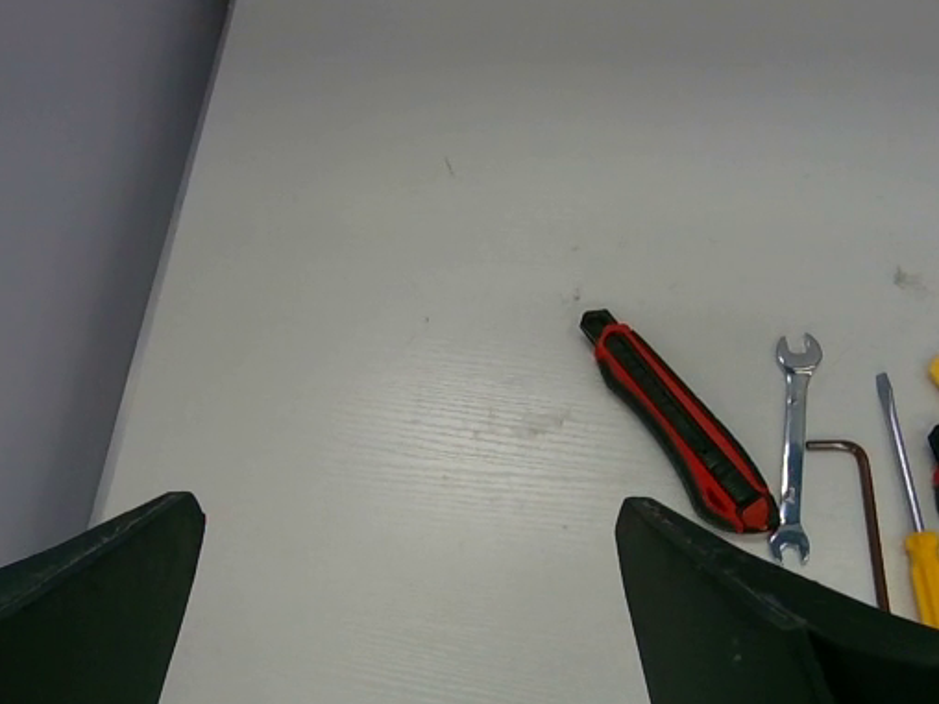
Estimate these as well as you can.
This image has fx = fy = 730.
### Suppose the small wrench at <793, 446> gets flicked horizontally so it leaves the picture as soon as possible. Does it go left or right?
Right

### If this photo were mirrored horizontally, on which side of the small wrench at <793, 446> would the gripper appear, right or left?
Right

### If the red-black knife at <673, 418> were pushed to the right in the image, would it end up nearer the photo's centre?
No

